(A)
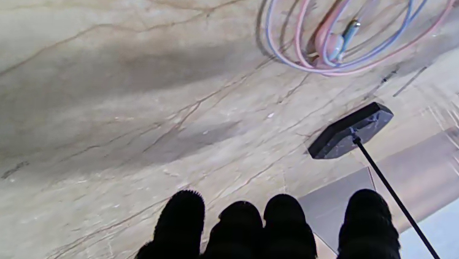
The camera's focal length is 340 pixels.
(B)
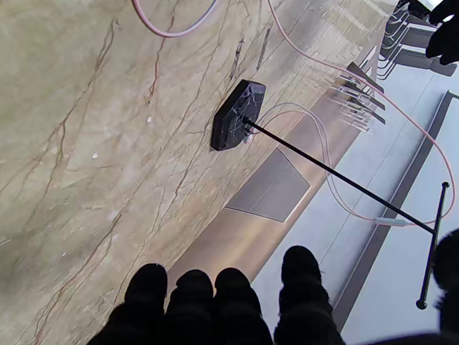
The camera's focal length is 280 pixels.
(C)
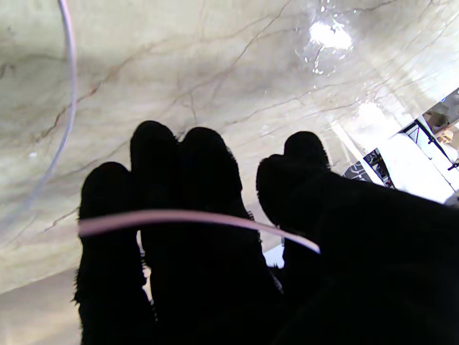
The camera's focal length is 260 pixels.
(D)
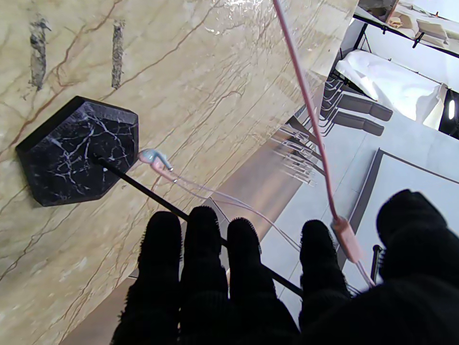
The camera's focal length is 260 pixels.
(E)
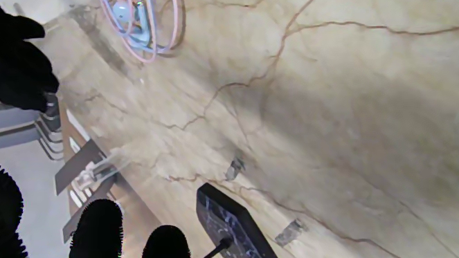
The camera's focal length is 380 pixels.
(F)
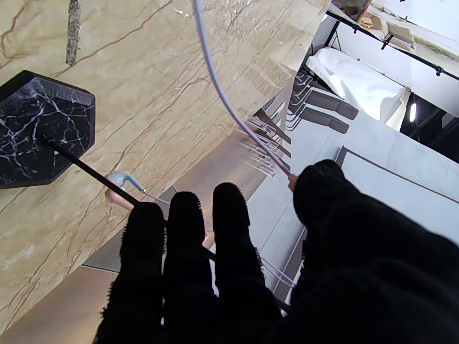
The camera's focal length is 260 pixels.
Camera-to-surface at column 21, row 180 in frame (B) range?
15.9 centimeters.
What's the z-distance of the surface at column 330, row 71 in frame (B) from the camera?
64.9 centimeters.
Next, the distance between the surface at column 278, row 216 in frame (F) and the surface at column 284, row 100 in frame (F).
57.5 centimeters.
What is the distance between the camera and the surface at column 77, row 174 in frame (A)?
20.1 centimeters.
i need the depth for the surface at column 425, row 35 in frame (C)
32.4 centimeters.
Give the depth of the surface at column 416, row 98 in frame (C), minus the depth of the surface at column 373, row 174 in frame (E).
41.0 centimeters.
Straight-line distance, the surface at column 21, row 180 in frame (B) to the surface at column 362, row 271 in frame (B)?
60.3 centimeters.
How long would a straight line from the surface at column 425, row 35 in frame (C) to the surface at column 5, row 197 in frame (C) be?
49.6 centimeters.
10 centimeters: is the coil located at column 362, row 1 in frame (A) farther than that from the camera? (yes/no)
Yes.
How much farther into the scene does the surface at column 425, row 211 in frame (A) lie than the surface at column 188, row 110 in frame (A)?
46.1 centimeters.
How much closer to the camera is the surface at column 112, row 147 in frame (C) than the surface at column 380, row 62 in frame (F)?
348.3 centimeters.
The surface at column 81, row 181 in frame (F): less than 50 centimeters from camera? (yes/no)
Yes.
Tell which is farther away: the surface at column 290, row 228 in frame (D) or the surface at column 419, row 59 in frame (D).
The surface at column 419, row 59 in frame (D).
